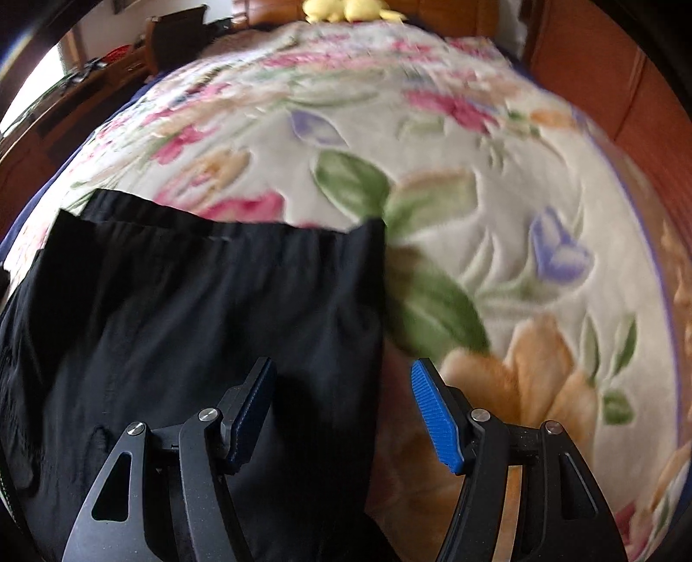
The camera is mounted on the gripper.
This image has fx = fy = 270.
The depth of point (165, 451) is fifty-eight millimetres.
